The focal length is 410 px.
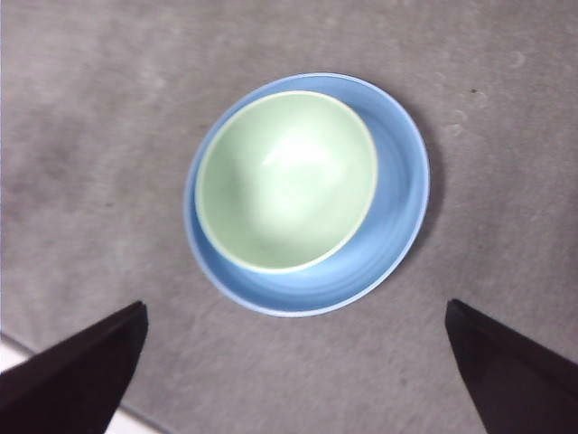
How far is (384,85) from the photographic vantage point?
35.2 centimetres

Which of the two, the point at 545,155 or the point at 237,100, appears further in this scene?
the point at 237,100

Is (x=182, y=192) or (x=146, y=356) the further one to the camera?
(x=182, y=192)

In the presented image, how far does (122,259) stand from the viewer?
383 mm

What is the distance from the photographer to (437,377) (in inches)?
11.14

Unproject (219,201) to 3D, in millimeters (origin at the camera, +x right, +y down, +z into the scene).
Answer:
(-61, -12, 326)

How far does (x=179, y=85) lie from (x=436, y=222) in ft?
0.94

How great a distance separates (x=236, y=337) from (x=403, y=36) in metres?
0.29

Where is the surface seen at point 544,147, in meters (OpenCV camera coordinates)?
(0.182, -0.050, 0.301)

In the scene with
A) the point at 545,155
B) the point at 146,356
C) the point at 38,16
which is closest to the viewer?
the point at 545,155

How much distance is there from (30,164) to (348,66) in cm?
35.7

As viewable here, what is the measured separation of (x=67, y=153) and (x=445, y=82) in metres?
0.38

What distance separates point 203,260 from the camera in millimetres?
333

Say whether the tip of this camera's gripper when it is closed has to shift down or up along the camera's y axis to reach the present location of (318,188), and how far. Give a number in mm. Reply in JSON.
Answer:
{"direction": "up", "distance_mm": 53}

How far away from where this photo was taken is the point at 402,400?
0.28m

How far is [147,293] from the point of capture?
1.200 feet

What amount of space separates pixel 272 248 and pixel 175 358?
0.12 metres

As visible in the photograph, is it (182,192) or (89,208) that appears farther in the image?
(89,208)

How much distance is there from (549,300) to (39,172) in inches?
19.27

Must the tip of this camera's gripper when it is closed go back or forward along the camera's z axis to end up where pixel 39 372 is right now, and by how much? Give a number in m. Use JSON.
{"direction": "back", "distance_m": 0.041}

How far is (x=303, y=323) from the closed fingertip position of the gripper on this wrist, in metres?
0.20

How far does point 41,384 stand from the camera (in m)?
0.08

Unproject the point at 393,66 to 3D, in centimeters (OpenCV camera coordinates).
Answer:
(8.4, -12.9, 35.4)

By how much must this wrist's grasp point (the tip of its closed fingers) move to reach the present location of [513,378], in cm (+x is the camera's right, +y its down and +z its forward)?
(4.7, 0.6, -3.4)

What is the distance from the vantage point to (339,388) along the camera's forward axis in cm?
30.0

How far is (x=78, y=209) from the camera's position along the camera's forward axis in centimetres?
41.3

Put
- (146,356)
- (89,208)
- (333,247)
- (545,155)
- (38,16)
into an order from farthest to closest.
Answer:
(38,16)
(89,208)
(146,356)
(545,155)
(333,247)
